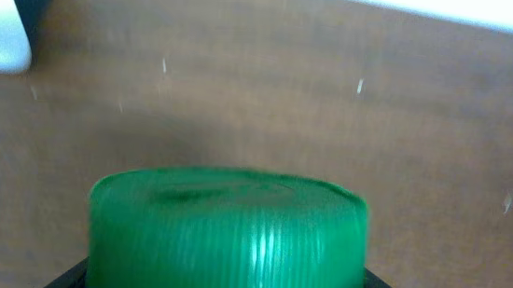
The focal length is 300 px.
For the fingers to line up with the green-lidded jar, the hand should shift 0.3 centimeters right.
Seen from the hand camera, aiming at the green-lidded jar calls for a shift up.
